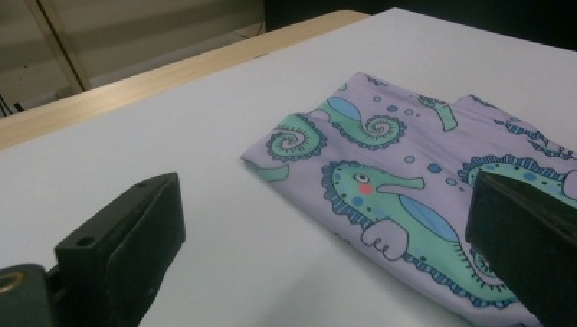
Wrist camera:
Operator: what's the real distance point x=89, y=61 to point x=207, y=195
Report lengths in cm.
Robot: 130.0 cm
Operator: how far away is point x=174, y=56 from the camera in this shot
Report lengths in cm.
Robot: 145.3 cm
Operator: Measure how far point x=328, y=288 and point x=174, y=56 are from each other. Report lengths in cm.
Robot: 151.4 cm
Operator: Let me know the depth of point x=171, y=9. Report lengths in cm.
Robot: 134.2 cm
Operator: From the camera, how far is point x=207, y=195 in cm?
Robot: 20.4 cm
